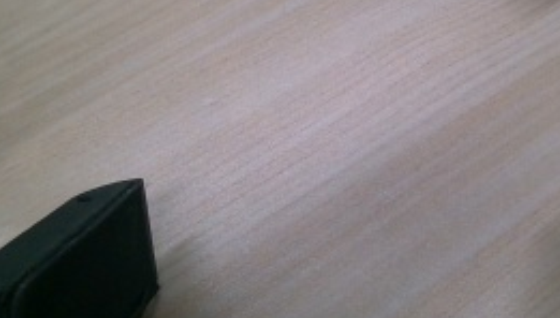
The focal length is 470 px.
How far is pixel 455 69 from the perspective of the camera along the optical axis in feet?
0.385

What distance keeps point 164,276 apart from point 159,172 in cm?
2.4

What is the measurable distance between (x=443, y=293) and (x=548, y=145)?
0.045 meters

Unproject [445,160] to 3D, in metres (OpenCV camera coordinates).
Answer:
(0.039, 0.000, 0.106)

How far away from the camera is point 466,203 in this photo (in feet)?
0.329

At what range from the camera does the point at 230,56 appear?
12.6 centimetres

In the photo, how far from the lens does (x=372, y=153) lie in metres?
0.109

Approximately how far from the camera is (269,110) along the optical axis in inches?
4.62

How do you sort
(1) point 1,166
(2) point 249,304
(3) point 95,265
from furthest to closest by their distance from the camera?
(1) point 1,166 > (2) point 249,304 > (3) point 95,265

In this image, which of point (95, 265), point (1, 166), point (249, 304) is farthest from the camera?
point (1, 166)

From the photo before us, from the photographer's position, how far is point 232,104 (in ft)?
0.391

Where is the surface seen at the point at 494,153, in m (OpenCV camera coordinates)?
(0.051, -0.001, 0.105)

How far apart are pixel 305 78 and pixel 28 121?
0.069 m

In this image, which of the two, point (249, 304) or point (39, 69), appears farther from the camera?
point (39, 69)

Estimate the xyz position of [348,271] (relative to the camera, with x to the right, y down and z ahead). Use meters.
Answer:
(0.015, 0.024, 0.097)

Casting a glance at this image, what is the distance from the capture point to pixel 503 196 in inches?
3.93

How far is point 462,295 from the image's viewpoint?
9.1 cm

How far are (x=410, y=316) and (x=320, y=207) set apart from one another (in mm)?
30

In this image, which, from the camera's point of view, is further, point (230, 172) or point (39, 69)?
point (39, 69)

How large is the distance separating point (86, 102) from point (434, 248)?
0.092 m

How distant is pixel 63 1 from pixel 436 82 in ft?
0.352

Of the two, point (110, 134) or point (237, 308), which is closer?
point (237, 308)

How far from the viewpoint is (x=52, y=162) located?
11.7cm
